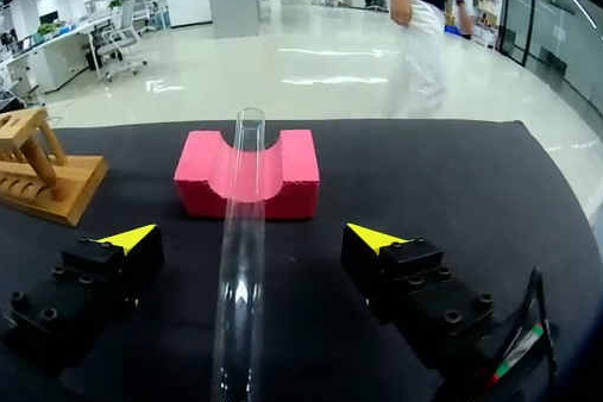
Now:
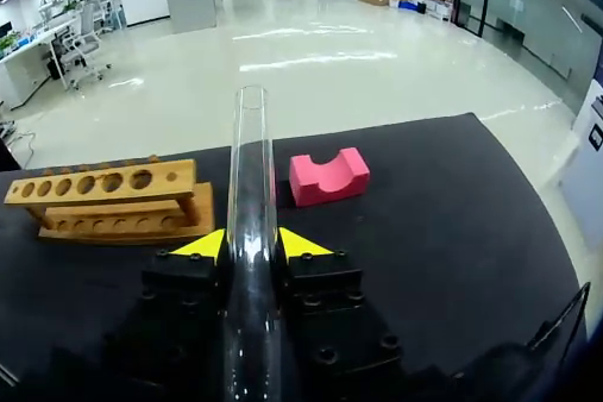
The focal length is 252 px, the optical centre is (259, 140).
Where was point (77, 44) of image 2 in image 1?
[117, 39]
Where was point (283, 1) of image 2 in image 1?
[330, 18]
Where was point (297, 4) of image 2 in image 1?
[344, 21]
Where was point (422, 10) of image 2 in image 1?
[468, 35]
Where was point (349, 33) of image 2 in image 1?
[392, 54]
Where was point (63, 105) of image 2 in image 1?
[95, 94]
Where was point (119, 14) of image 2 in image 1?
[164, 15]
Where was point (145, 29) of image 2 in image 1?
[188, 31]
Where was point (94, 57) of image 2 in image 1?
[133, 53]
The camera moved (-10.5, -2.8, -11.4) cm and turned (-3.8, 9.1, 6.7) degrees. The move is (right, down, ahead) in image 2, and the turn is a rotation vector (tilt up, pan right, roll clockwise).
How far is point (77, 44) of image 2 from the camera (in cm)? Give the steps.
In image 1: (117, 39)
Lens distortion: too large to triangulate
Estimated depth ~ 234.6 cm
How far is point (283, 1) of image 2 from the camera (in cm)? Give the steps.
In image 1: (330, 18)
Lens distortion: too large to triangulate
Estimated depth ~ 449.1 cm
